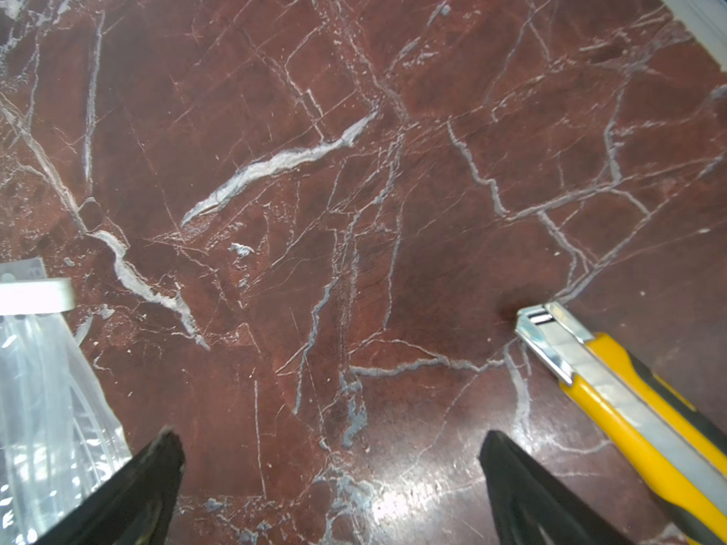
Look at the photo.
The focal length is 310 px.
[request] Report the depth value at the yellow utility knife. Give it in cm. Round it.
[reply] 12
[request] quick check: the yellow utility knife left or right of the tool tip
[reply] right
